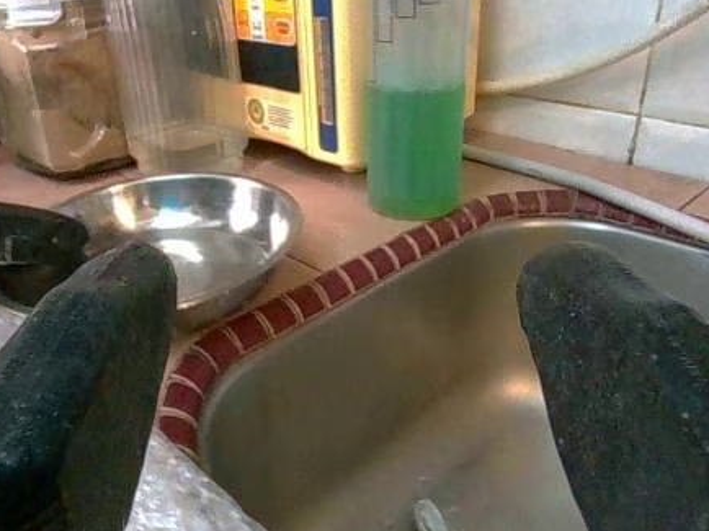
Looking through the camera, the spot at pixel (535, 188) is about 458 mm away.
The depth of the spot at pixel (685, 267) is 399 mm.
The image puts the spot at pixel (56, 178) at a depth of 495 mm.
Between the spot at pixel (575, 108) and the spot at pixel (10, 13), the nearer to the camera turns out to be the spot at pixel (10, 13).
